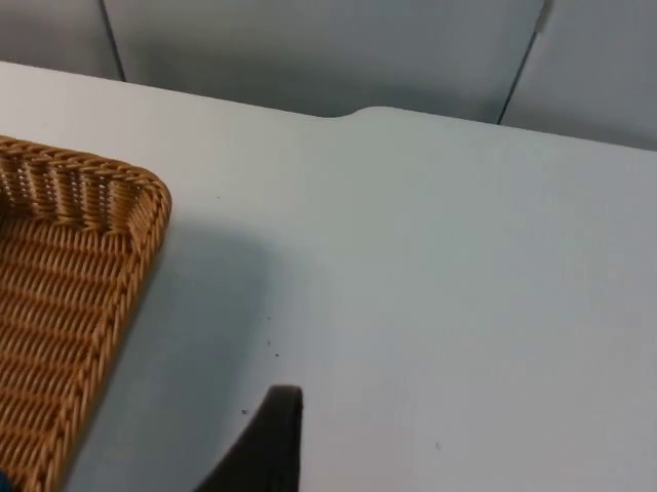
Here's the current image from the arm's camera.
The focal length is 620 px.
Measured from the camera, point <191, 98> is 22.6 in away.
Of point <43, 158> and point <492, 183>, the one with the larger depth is point <492, 183>.
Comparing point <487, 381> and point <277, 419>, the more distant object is point <487, 381>.
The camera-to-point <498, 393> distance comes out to 17.5 in.
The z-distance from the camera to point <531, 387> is 17.6 in.
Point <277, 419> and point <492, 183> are 18.9 in apart.
